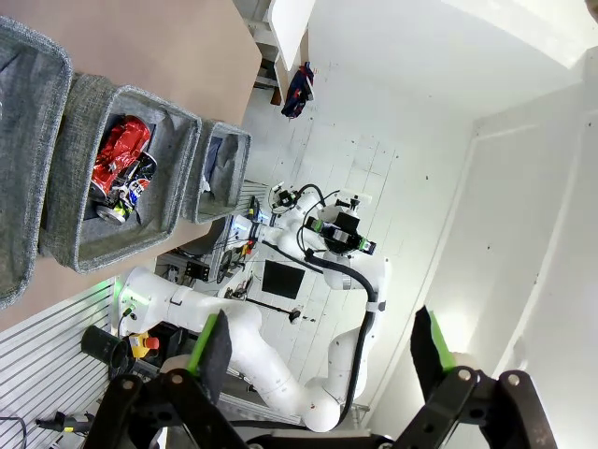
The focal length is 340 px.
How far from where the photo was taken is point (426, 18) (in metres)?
1.941

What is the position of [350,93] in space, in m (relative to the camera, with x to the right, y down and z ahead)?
(0.535, -1.527, 3.570)

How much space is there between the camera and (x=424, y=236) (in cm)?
377.2

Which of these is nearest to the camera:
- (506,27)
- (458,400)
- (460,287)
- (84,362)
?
(458,400)

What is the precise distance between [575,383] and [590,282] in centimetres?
57.0

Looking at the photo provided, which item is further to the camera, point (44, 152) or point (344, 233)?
point (344, 233)

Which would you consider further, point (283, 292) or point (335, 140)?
point (335, 140)

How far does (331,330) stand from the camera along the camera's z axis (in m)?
3.865

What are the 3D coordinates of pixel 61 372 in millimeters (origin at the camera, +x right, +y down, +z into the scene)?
(-560, 331, 595)

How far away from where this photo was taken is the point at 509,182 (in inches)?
101.93

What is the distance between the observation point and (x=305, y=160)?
370.6 centimetres

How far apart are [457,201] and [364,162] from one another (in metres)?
1.184

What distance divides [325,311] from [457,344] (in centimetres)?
159.1

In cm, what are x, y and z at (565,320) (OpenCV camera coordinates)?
(153.8, 52.9, 151.4)

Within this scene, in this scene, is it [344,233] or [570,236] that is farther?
[570,236]

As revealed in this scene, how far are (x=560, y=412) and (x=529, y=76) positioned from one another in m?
2.369

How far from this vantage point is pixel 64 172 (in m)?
0.295

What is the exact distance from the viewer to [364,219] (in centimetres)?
377.3

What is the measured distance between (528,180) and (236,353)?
2560mm

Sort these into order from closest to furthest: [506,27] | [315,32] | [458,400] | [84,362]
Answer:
[458,400]
[84,362]
[506,27]
[315,32]

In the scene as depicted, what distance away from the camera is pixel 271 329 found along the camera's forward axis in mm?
3862

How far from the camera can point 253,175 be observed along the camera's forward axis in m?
3.737

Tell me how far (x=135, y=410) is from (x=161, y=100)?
1.317ft
